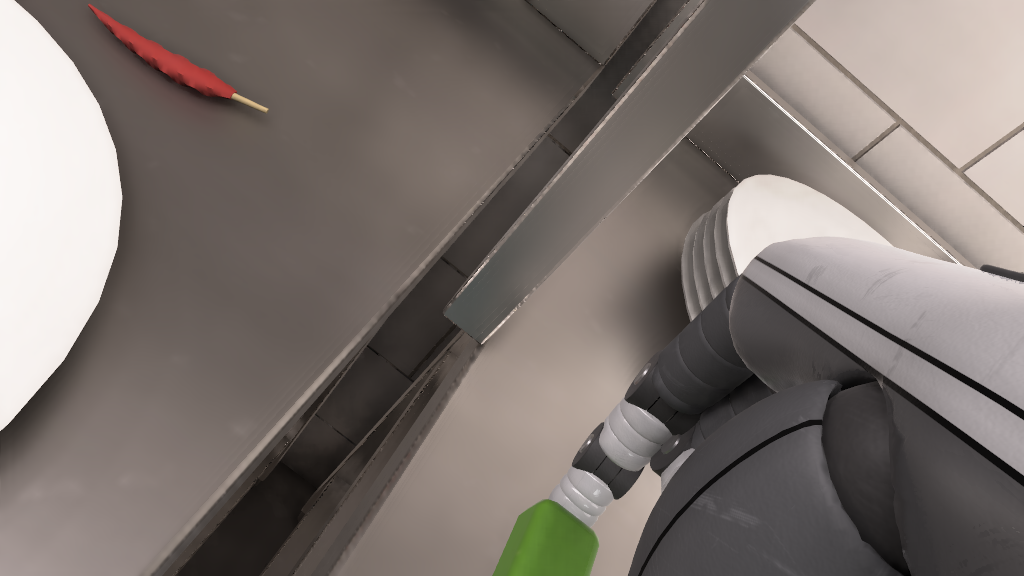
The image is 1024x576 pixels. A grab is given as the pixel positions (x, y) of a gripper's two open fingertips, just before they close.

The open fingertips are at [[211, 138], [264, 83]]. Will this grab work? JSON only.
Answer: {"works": true}

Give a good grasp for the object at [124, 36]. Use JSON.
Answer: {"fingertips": [[152, 90], [197, 58]]}

